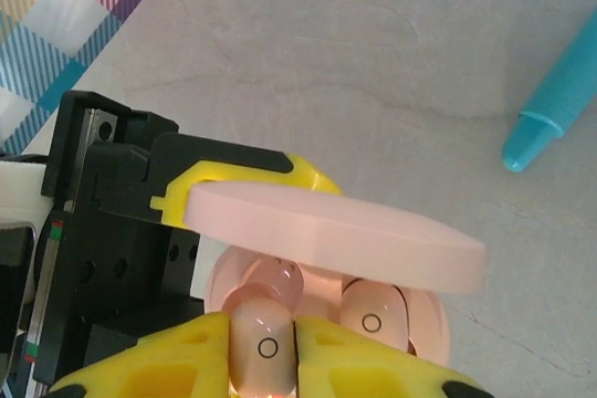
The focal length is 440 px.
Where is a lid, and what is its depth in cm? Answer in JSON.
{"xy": [333, 234], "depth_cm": 7.0}
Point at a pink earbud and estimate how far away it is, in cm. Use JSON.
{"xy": [263, 351], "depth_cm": 8.5}
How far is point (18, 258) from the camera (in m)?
0.096
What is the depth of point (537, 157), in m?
0.311
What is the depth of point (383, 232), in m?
0.068
